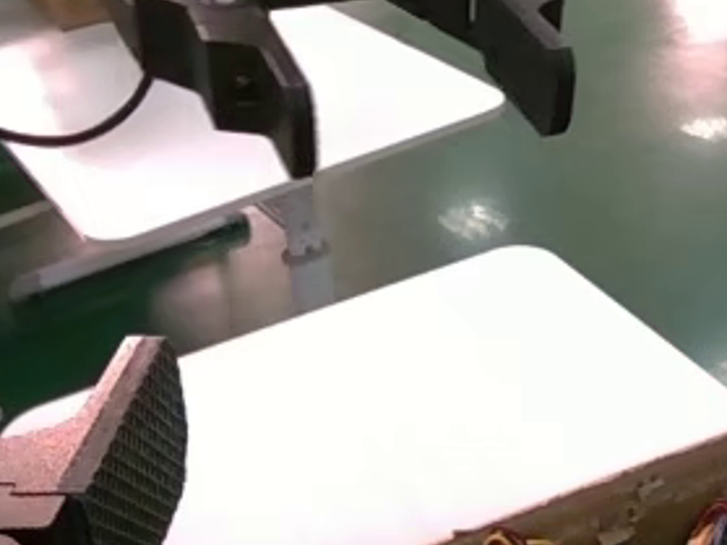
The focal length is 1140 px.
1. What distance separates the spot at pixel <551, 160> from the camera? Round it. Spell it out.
Nine feet.
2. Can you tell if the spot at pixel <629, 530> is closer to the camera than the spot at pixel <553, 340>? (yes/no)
Yes.
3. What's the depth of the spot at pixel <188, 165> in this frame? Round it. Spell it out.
Five feet.
